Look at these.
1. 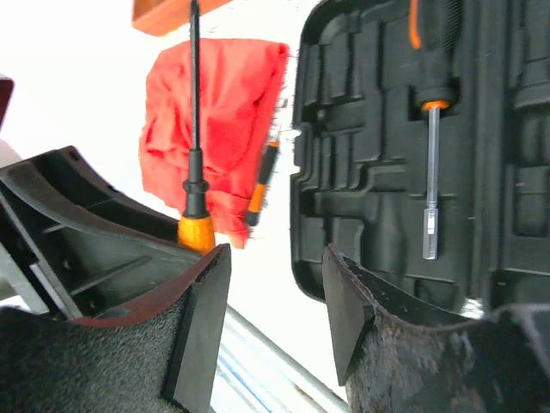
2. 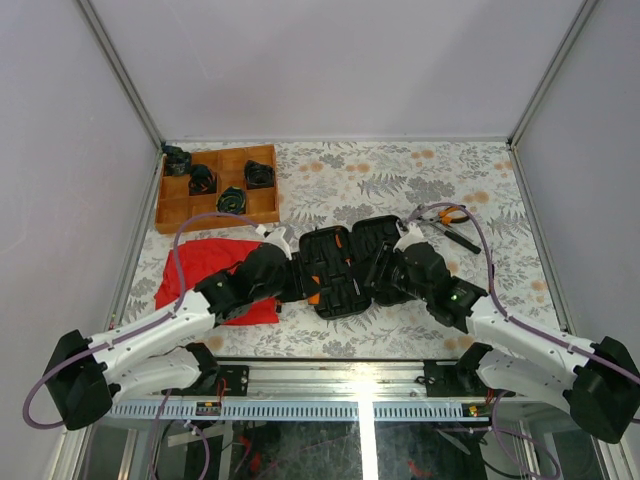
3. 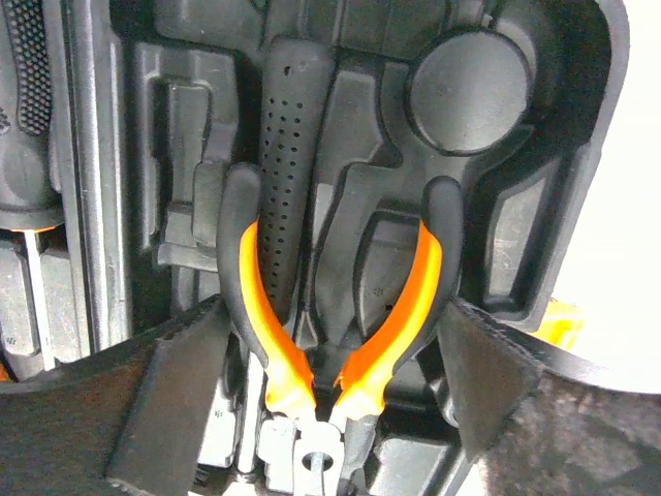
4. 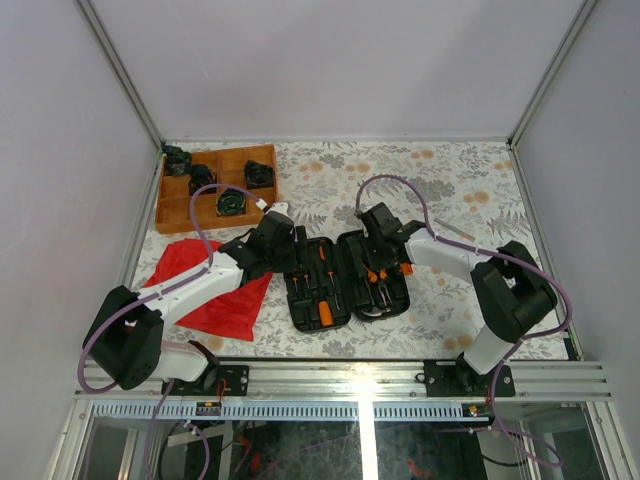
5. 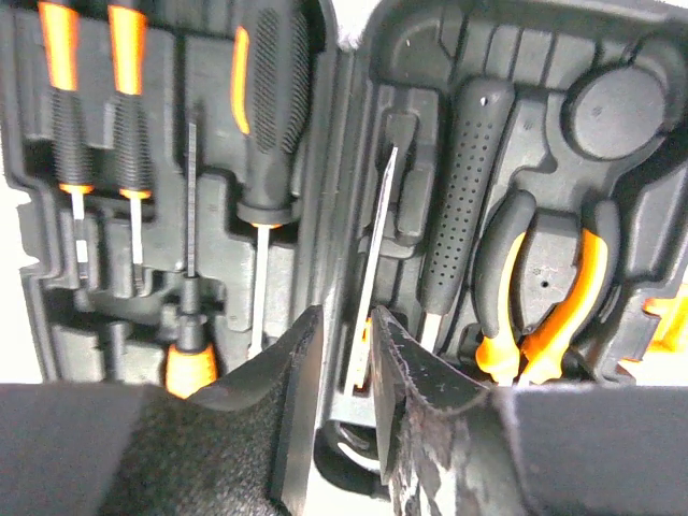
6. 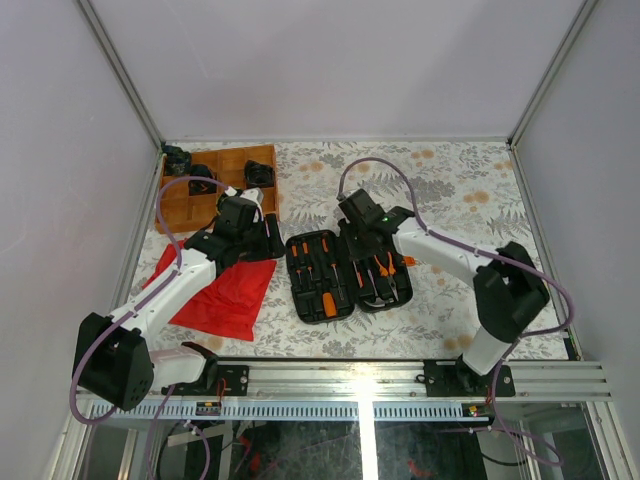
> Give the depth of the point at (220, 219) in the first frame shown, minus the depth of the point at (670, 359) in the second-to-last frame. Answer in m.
0.190 m.
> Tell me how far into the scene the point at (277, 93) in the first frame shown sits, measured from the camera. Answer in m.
0.358 m.
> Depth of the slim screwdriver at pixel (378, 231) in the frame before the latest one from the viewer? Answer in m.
0.184 m.
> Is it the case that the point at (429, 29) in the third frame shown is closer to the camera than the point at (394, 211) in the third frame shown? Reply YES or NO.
YES.
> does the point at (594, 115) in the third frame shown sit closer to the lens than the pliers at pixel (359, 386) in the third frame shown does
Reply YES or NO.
YES.
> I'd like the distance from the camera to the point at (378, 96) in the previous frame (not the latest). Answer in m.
0.166 m.
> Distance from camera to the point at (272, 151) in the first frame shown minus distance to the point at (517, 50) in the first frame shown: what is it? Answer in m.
0.170 m.
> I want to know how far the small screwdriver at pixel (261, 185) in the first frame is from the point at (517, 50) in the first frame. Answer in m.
0.243 m.
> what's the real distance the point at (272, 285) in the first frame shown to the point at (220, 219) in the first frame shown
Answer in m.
0.104 m.
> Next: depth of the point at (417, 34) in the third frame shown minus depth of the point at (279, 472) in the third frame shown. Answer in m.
-0.057 m.
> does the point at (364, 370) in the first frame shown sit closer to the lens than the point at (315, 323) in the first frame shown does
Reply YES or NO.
YES.
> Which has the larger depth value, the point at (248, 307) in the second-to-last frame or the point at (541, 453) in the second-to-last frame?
The point at (248, 307) in the second-to-last frame.
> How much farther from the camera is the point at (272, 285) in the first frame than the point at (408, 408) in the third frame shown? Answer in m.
0.183 m.
